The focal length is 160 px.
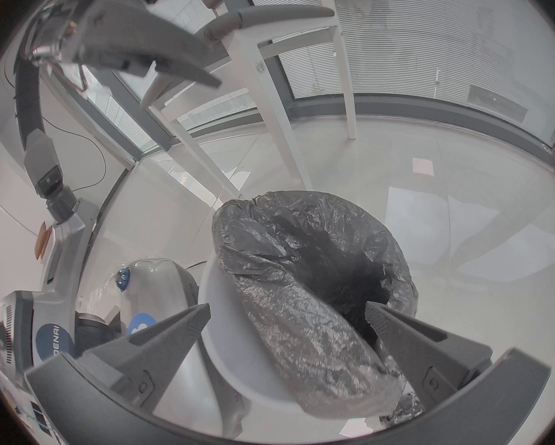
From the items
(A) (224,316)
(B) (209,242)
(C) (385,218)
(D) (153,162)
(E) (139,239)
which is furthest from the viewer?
(D) (153,162)

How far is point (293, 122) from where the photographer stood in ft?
2.440

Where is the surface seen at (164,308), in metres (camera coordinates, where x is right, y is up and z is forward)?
(-0.177, -0.132, 0.208)

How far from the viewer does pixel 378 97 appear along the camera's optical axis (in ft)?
1.648

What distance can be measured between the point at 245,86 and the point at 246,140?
68.5 cm

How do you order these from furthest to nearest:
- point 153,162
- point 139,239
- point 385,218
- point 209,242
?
point 153,162, point 139,239, point 209,242, point 385,218

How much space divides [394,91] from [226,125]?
971 millimetres

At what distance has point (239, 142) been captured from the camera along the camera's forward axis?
0.824m

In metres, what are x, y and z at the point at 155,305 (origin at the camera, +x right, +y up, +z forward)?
(-0.197, -0.130, 0.209)

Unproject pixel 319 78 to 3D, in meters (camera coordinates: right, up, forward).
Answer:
(0.184, 0.658, 0.588)

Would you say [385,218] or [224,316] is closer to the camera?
[224,316]

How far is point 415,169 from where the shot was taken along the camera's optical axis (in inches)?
14.43

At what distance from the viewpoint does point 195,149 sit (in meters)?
0.441

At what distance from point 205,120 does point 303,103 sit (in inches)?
32.58

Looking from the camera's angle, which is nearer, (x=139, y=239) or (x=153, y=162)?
(x=139, y=239)

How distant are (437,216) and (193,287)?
56.7 cm

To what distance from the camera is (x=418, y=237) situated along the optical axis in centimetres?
29.8

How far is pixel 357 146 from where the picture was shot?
50.1 cm

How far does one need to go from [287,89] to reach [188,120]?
0.945 metres

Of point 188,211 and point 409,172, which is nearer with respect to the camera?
point 409,172

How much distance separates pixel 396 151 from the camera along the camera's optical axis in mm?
423

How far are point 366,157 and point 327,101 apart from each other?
37.6 centimetres

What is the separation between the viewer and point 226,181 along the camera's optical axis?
559mm
